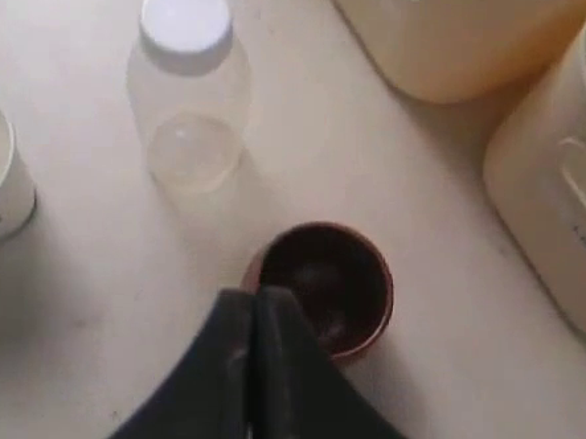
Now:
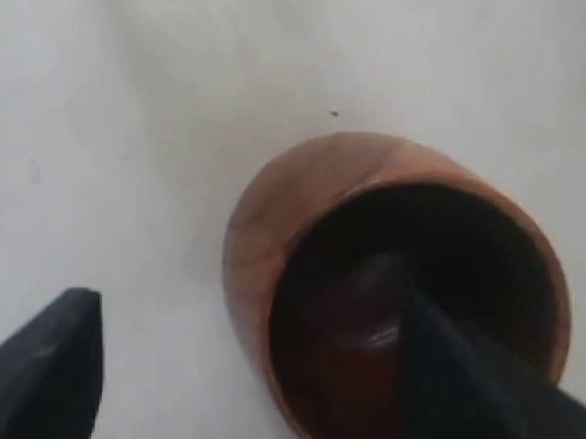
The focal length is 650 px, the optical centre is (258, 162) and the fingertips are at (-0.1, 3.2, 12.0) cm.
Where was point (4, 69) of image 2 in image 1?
[116, 243]
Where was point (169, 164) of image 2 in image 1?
[204, 282]
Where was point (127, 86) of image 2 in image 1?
[178, 244]
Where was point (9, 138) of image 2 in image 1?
[121, 278]
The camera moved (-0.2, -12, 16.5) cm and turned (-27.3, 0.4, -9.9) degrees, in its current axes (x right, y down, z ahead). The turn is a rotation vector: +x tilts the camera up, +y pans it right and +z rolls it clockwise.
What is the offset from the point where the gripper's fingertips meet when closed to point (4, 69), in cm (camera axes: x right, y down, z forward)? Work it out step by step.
In image 1: (116, 243)
Lens distortion: small
With the camera's turn undone = (116, 243) rotated by (27.3, -0.4, 9.9) degrees = (117, -105)
Disparity in y = -105 - 69 = -174 px
Pixels from centre = -105 - 162 = -267 px
Depth = (focal length * move down - pixels from centre * move ahead) / disparity = (650 * (-12) - (-267) * 16.5) / (-174) = (-7800 - (-4405.5)) / (-174) = -3394.5 / (-174) = 19.5 cm
Right of the camera = (x - centre x) * depth / focal length = (4 - 258) * 19.5 / 650 = -7.6 cm
Down from the camera = (y - centre y) * depth / focal length = (69 - 162) * 19.5 / 650 = -2.8 cm
Offset = (right, down, depth) - fingertips = (-7.6, -2.8, 19.5) - (-0.1, 3.2, 12.0) = (-7.5, -6.0, 7.5) cm
Is that point where the fingertips would close? no
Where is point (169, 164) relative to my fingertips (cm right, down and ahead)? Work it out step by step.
In image 1: (204, 282)
Lens distortion: small
With the camera's turn undone = (204, 282) rotated by (27.3, -0.4, 9.9) degrees = (205, -45)
Disparity in y = -45 - 164 = -209 px
Pixels from centre = -45 - 162 = -207 px
Depth = (focal length * move down - pixels from centre * move ahead) / disparity = (650 * (-12) - (-207) * 16.5) / (-209) = (-7800 - (-3415.5)) / (-209) = -4384.5 / (-209) = 21.0 cm
Right of the camera = (x - centre x) * depth / focal length = (169 - 258) * 21.0 / 650 = -2.9 cm
Down from the camera = (y - centre y) * depth / focal length = (164 - 162) * 21.0 / 650 = 0.1 cm
Offset = (right, down, depth) - fingertips = (-2.9, 0.1, 21.0) - (-0.1, 3.2, 12.0) = (-2.8, -3.1, 9.0) cm
Is that point where the fingertips would close? no
